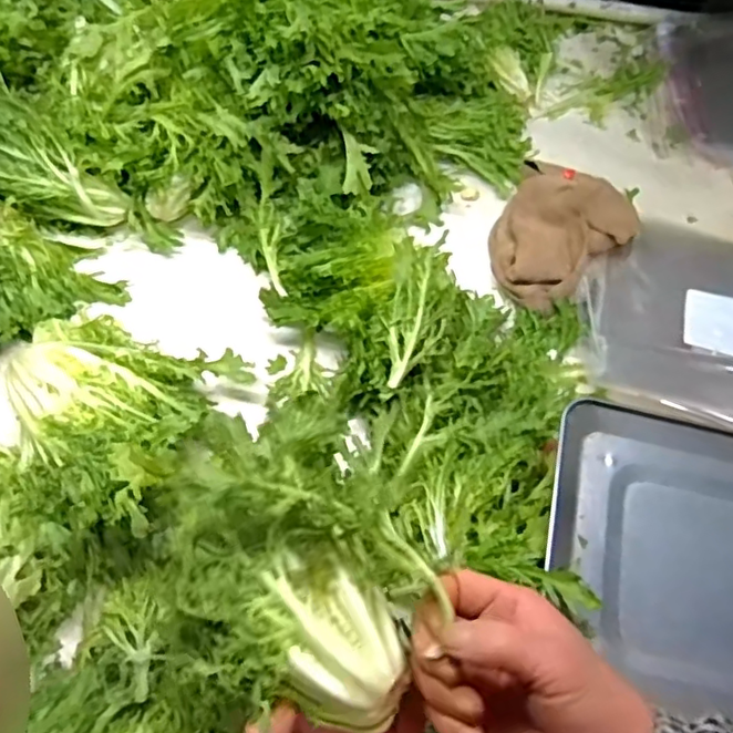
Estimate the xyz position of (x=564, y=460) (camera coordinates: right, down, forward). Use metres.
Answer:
(0.154, 0.072, 0.521)

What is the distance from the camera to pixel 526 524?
0.520 m

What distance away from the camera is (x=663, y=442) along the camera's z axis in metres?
0.533

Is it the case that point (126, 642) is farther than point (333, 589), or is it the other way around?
point (126, 642)

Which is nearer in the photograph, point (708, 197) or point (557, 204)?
point (557, 204)

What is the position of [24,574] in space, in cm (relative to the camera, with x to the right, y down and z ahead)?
(-28.0, 16.9, 54.5)

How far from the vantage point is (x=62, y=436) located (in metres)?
0.551

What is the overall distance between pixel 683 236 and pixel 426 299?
0.373 m

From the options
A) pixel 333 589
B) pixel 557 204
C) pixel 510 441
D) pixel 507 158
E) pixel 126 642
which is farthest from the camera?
pixel 507 158

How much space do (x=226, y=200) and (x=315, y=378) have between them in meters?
0.235

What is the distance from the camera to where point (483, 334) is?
642 millimetres

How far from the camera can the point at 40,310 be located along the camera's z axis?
0.673 m

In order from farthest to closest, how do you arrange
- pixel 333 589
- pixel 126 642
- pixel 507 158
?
pixel 507 158 → pixel 126 642 → pixel 333 589

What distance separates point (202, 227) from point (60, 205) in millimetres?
158

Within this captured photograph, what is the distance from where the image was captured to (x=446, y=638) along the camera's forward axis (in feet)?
1.101

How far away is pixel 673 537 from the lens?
50.8cm

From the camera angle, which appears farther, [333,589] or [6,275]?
[6,275]

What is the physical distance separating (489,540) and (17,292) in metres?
0.519

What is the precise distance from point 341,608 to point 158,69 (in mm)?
597

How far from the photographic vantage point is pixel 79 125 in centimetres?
69.2

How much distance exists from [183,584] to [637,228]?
24.60 inches

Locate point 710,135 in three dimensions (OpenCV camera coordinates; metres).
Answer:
(0.443, -0.299, 0.853)

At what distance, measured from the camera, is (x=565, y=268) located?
71.4 cm
